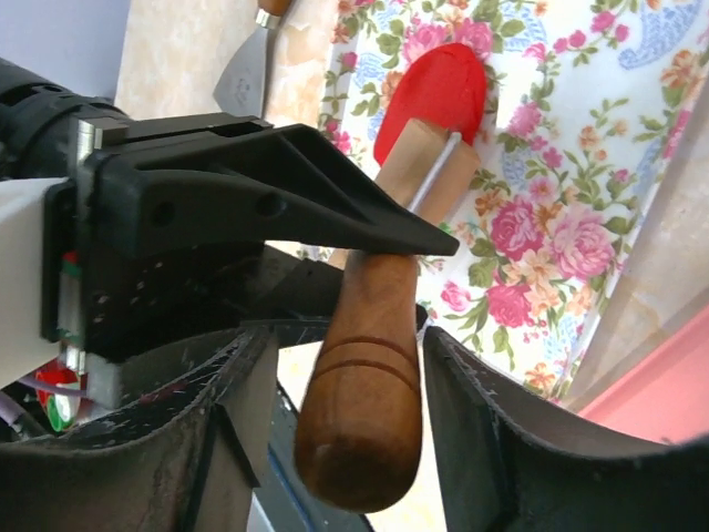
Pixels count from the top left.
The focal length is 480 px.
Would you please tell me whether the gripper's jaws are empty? No, they are not.
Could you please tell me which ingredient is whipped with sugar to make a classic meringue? Egg whites.
Is the spot at (489, 443) in front of the spot at (515, 183), as seen from the camera? (Y/N) Y
please estimate depth for the spot at (393, 479)
Measure in cm. Just the number. 10.6
camera to the spot at (165, 188) distance pls
Measure in cm. Just the number. 11.5
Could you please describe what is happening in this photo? A black gripper is holding a tool by its rounded brown wooden handle. Beneath it is a white surface with a colourful floral pattern, where something red and a pale wooden piece can also be seen. Another tool with a flat metal blade lies near the top, and part of something pink shows at the lower right.
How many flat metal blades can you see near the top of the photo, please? There is one flat metal blade near the top.
Range to the mat seen at (555, 222) in cm? Just the number. 23.2
